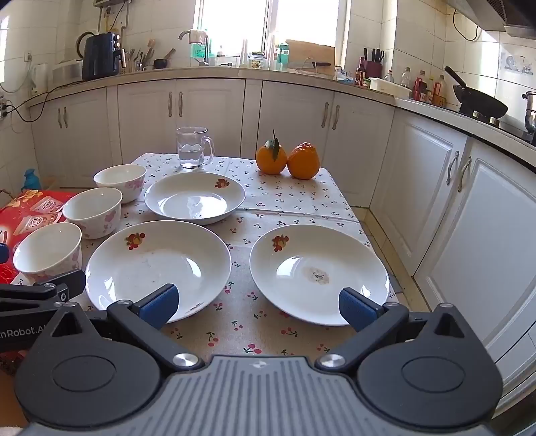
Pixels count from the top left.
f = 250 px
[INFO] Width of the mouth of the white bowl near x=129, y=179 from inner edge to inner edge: 0.104 metres
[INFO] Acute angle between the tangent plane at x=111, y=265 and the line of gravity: 52°
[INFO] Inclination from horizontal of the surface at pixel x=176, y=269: 5°
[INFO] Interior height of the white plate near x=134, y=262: 0.027 metres
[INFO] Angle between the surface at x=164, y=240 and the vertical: 52°
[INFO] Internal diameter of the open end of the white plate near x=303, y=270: 0.165 metres
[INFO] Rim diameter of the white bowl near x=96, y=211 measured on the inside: 0.101 metres
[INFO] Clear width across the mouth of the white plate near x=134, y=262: 0.165 metres
